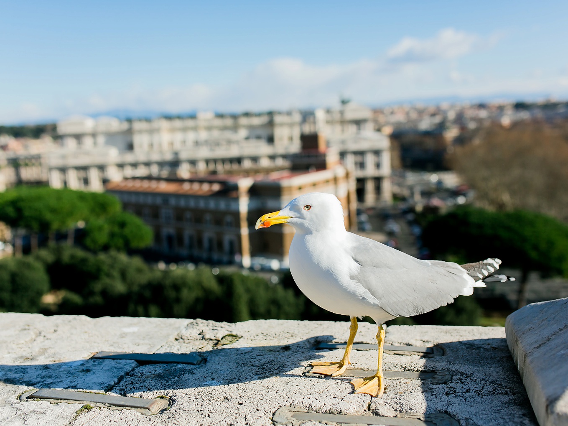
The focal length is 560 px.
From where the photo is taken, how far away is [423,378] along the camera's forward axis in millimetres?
2822

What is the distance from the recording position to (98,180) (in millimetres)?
52115

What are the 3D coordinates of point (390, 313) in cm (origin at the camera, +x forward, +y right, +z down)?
(273, 52, 49)

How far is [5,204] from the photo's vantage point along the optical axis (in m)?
28.7

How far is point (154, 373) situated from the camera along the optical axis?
9.87 feet

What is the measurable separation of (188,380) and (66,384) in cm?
62

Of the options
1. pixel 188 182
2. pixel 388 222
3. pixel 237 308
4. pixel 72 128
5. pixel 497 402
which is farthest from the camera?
pixel 72 128

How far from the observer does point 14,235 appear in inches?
1395

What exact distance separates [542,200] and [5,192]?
93.5 ft

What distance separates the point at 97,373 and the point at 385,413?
1.55 m

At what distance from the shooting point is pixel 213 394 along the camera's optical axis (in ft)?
8.85

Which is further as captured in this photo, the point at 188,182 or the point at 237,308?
the point at 188,182

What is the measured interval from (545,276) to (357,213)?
87.5ft

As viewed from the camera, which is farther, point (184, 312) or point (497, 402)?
point (184, 312)

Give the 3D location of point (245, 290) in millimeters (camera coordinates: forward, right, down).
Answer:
(13376, -908, 1843)

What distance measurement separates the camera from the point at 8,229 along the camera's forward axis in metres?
35.1

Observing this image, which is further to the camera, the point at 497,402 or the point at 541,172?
the point at 541,172

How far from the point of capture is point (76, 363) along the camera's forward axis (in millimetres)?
3176

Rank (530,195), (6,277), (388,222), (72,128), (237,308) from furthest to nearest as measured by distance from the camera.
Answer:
(72,128) > (388,222) > (530,195) > (6,277) > (237,308)

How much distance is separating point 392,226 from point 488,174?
25.0 ft

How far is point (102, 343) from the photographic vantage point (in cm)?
355

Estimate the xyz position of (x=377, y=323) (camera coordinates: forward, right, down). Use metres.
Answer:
(2.83, 0.47, 0.56)

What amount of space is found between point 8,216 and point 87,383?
92.7 ft
